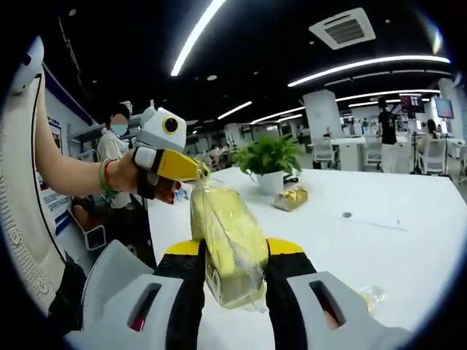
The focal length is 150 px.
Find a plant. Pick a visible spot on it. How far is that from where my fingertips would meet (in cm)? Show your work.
Where the fingertips would meet: at (247, 235), depth ≈ 12.8 cm
Plant: at (266, 156), depth ≈ 73.1 cm
Forward = object depth - fingertip depth = 73.1 - 12.8 = 60.3 cm
Right of the fingertips ≈ 14.3 cm
Down from the fingertips ≈ -13.3 cm
Distance = √(forward² + right² + down²) = √(60.3² + 14.3² + (-13.3)²) = 63.4 cm
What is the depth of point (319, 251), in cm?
32.7
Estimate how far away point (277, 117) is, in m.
5.00
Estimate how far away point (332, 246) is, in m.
0.33
